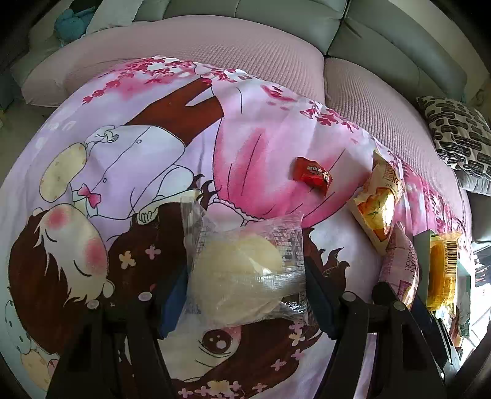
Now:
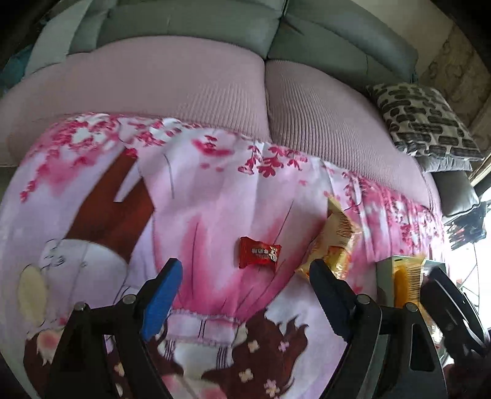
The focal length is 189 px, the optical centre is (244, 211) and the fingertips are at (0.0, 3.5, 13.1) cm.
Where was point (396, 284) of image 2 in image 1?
[433, 257]
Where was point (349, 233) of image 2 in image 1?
[394, 180]
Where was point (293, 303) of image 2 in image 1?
[339, 233]
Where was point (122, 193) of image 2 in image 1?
[194, 101]
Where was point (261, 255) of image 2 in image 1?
[315, 172]
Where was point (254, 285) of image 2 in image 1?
[304, 202]
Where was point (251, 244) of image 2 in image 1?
[307, 163]
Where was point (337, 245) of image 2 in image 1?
[384, 186]
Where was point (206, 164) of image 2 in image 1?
[272, 102]
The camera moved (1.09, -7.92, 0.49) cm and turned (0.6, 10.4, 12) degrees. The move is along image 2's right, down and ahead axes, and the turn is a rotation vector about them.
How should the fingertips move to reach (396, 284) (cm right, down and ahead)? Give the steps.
In image 1: (433, 257)
Lens distortion: too large to triangulate
Depth ≈ 16.0 cm
Right of the camera ≈ 18.3 cm
Down from the camera ≈ 8.9 cm
Offset = (right, down, depth) − fingertips = (18.3, 8.9, 16.0) − (0.0, 3.5, 13.1) = (18.3, 5.4, 2.9) cm
Between the fingers? no
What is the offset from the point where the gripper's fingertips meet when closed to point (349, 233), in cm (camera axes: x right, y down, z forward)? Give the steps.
In image 1: (394, 180)
Lens distortion: too large to triangulate
Depth ≈ 16.4 cm
Right of the camera ≈ 10.2 cm
Down from the camera ≈ 2.1 cm
Offset = (right, down, depth) − fingertips = (10.2, 2.1, 16.4) − (0.0, 3.5, 13.1) = (10.2, -1.4, 3.3) cm
Between the fingers? no
